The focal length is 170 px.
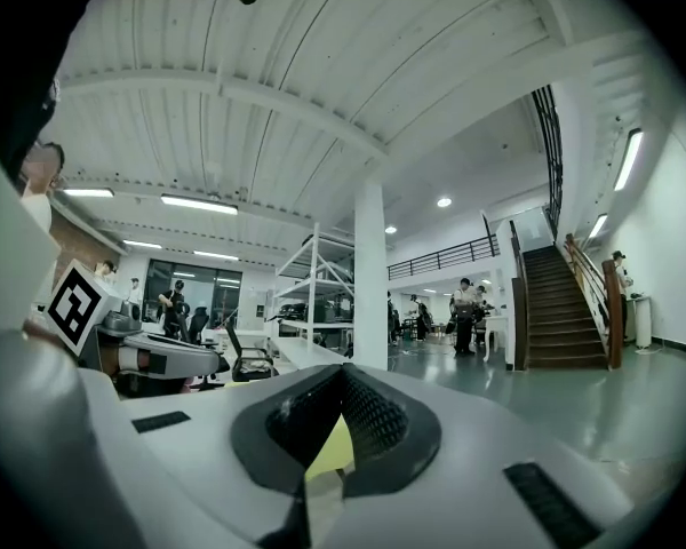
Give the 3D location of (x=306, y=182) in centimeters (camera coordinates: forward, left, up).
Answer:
(225.8, 50.6, 129.8)

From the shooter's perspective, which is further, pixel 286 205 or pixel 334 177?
pixel 286 205

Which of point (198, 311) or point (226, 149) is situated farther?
point (198, 311)

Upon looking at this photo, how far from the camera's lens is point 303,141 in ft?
5.286

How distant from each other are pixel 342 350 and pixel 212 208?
3836 mm

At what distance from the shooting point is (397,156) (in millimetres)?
1498

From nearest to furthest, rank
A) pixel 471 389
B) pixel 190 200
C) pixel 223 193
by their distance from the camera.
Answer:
pixel 471 389 → pixel 190 200 → pixel 223 193

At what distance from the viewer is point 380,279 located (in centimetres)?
165.5

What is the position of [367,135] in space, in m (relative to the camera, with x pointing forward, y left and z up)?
(1.475, -0.244, 1.402)

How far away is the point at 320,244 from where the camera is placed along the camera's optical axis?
181.9 cm

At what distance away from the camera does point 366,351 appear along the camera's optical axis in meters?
1.445

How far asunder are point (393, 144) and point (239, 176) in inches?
79.82

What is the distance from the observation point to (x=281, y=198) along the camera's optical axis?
2596 millimetres

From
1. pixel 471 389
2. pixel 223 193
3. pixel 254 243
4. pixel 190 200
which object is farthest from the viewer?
pixel 254 243

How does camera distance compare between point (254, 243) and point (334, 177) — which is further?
point (254, 243)

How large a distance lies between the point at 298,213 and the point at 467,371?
3761 mm

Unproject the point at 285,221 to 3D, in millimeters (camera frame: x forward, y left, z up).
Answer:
(2922, 1021, 946)

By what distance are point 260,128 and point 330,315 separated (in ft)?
7.017

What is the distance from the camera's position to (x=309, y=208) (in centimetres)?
289.6

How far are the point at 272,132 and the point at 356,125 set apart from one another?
86.4 centimetres

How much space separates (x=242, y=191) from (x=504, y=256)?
4.353m

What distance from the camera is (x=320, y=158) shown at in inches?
73.11

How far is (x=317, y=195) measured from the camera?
99.64 inches
